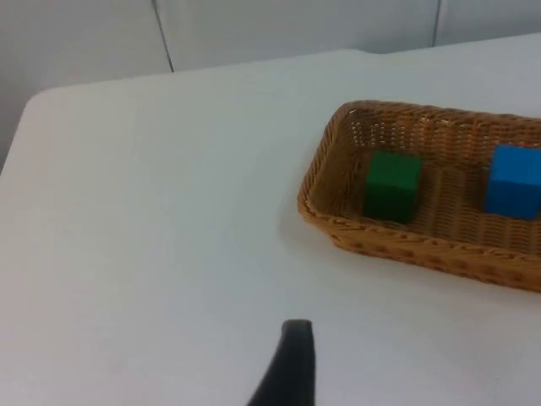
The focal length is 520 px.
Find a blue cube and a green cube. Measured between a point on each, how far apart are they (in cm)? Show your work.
Blue cube: pixel (513, 190), depth ≈ 49.1 cm
Green cube: pixel (391, 185), depth ≈ 49.3 cm
Offset across the image ≈ 11.3 cm
Depth offset = 49.3 − 49.1 = 0.2 cm
Total distance = √(offset across the image² + depth offset²) = √(11.3² + 0.2²) = 11.3 cm
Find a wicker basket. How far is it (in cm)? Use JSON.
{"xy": [467, 144], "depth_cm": 56.1}
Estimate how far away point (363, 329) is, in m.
0.46
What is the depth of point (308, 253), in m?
0.52
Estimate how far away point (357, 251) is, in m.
0.51
